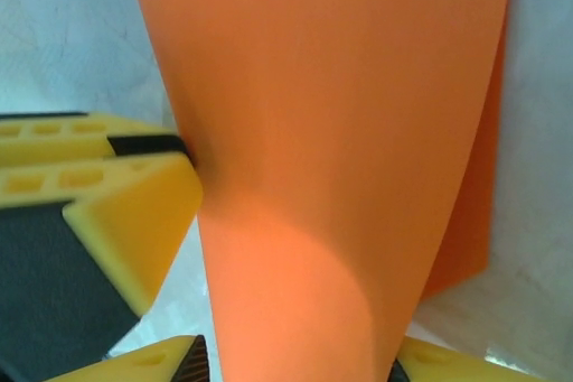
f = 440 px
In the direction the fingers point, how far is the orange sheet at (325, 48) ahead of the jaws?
2.6 cm
